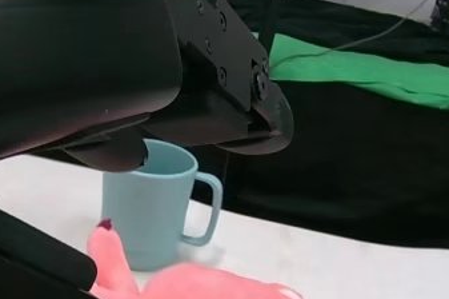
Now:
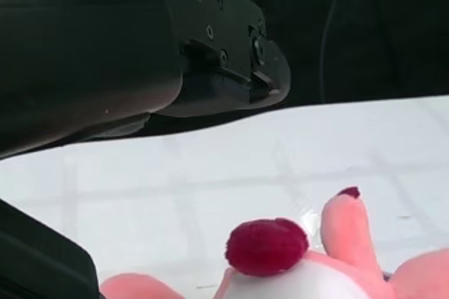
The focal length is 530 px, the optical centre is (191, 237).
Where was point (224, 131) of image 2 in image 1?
[411, 253]
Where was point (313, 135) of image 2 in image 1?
out of view
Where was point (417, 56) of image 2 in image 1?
out of view
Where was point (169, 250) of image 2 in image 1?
out of view
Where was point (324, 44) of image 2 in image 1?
out of view
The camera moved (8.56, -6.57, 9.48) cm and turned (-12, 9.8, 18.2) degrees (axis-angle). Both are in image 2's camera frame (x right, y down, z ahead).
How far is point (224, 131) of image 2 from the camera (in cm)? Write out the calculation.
Match in image 1: (411, 253)
Lens distortion: small
With the camera's turn undone = (411, 253) rotated by (12, -9.8, -18.2) degrees = (293, 90)
Shift in x = 293 - 224 = 69 px
Pixels from centre = 293 - 191 = 102 px
Depth = (focal length · move right - pixels from centre · move ahead) / shift = (530 · 8.56 - 102 · 9.48) / 69 = (4536.8 - 966.96) / 69 = 3569.84 / 69 = 51.7 cm
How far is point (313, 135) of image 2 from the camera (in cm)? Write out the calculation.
Match in image 1: out of view, so can't triangulate
Depth ≈ 50.3 cm
